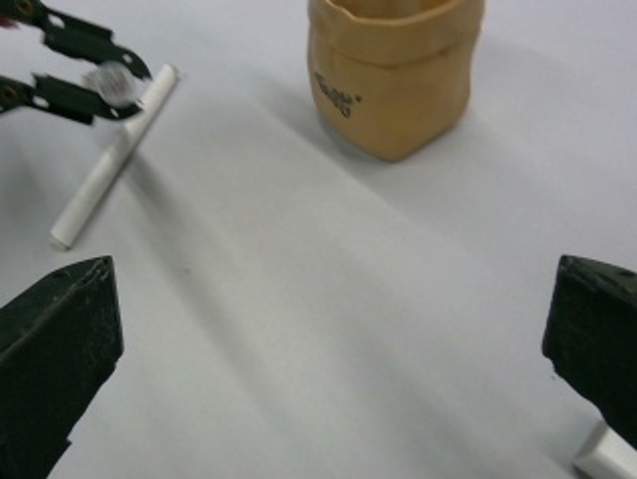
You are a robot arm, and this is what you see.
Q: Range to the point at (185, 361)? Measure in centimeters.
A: ~18.4 cm.
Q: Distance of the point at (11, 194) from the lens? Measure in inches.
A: ~10.1 in.
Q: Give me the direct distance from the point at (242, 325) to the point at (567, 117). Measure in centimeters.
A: ~19.2 cm.
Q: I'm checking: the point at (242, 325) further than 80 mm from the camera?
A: Yes.
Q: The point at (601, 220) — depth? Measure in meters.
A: ~0.195 m.
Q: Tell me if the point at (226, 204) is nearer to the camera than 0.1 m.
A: No.
